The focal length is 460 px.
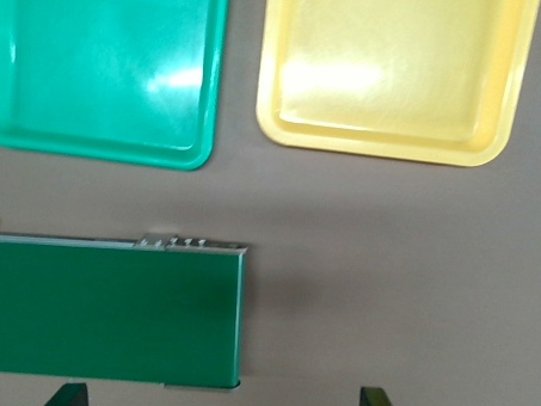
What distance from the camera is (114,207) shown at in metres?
0.529

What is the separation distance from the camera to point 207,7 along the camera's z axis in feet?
1.628

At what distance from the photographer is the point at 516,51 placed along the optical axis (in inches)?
19.02

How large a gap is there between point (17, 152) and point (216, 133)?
23.0cm

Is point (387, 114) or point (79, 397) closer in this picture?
point (79, 397)

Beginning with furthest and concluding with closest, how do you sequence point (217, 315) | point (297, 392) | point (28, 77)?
point (297, 392) > point (28, 77) > point (217, 315)

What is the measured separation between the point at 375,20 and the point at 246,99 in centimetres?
15.8

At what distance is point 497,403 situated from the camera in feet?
1.844

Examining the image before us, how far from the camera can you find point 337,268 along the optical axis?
538mm

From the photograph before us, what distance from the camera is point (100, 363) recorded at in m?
0.481

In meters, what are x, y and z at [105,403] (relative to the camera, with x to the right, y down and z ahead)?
(-0.210, 0.254, 0.566)

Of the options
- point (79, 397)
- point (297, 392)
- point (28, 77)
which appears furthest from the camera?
point (297, 392)

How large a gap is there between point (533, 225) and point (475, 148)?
0.383 feet

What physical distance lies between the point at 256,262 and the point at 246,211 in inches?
2.37

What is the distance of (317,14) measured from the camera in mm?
497

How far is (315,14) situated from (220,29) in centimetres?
10.2

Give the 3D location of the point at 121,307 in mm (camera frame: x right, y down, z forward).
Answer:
(-156, 110, 474)

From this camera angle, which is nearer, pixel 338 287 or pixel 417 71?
pixel 417 71

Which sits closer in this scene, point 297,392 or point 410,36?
point 410,36

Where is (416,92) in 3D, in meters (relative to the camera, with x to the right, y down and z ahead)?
(0.157, -0.118, 0.508)

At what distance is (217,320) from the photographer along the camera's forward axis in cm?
47.8

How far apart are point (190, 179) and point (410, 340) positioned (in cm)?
32.4

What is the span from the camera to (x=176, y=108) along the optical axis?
20.17 inches
